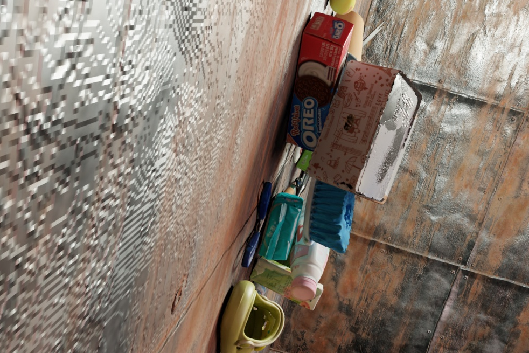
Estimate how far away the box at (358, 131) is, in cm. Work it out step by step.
Endpoints: (389, 68), (345, 190)
Real span ≈ 19.9 cm
Apparent span = sqrt((389 - 345)^2 + (190 - 68)^2) = 130 px
Focal length ≈ 490 px
Depth = focal length * real span / apparent span = 490 * 19.9 / 130 = 75.0 cm
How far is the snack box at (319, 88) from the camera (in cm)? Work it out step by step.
Endpoints: (330, 15), (296, 145)
Real span ≈ 18.9 cm
Apparent span = sqrt((330 - 296)^2 + (145 - 15)^2) = 134 px
Depth = focal length * real span / apparent span = 490 * 18.9 / 134 = 69.1 cm
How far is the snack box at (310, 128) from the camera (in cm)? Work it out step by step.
Endpoints: (321, 80), (296, 166)
Real span ≈ 20.5 cm
Apparent span = sqrt((321 - 296)^2 + (166 - 80)^2) = 90 px
Depth = focal length * real span / apparent span = 490 * 20.5 / 90 = 111.6 cm
